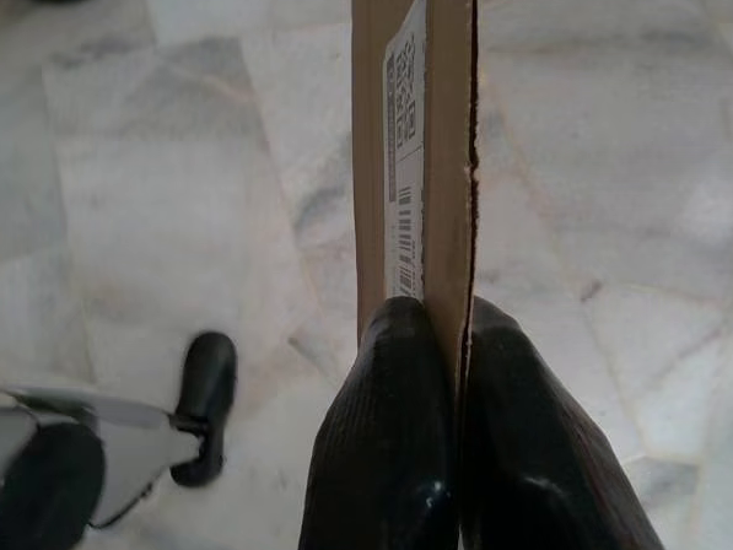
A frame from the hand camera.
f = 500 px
Report the depth value at the point at 302,365. Measure in meters. Format: JSON
=> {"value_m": 0.665}
How far from the camera would you say the point at 289,262 is? Measure in meters. Format: JSON
=> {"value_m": 0.691}
Determine the distance from the point at 260,290 to the point at 289,262. Measure in meters. Format: JSON
=> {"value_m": 0.055}
So which is further, the point at 291,47 or the point at 716,322? Format: JSON
=> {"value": "point at 291,47"}
At what distance from the camera does the point at 6,188 appear? Measure in meters. Format: JSON
=> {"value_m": 0.774}
